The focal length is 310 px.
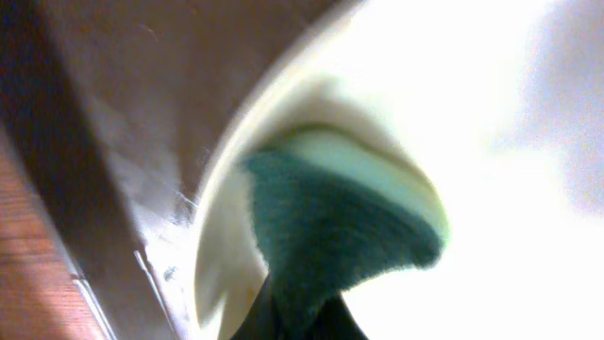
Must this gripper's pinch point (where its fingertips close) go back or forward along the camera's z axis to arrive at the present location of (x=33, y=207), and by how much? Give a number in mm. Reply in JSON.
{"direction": "forward", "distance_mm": 21}

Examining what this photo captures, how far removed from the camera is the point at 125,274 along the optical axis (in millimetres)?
118

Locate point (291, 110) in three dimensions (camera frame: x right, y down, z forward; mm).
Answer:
(-3, -17, 85)

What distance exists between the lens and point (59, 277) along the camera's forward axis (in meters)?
0.128

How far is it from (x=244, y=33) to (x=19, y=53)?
2.85 inches

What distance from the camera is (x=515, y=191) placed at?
9.2cm

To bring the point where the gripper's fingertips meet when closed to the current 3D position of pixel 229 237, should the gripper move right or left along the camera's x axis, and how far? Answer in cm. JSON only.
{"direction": "left", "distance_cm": 2.4}

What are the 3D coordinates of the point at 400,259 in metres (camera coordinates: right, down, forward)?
(0.030, 0.028, 0.095)

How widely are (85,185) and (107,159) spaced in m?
0.016

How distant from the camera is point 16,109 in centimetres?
10.0

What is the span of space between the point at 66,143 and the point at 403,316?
131 millimetres

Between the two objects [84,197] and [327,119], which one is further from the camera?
[84,197]

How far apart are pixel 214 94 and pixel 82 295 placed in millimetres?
111

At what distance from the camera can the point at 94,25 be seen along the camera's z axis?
0.086 meters

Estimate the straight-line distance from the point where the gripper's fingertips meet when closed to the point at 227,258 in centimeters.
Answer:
2.9

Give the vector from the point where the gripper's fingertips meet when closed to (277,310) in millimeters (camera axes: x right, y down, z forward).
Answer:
(-5, -1, -24)

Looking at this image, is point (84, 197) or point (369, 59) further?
point (84, 197)

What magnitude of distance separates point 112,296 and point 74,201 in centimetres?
4.3

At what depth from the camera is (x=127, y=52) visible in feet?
0.285

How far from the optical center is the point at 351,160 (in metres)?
0.087

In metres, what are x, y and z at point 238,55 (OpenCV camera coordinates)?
(-0.017, -0.031, 0.081)

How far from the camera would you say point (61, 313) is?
0.137m

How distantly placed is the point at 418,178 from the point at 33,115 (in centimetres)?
12.6

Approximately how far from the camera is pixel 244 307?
4.50 inches
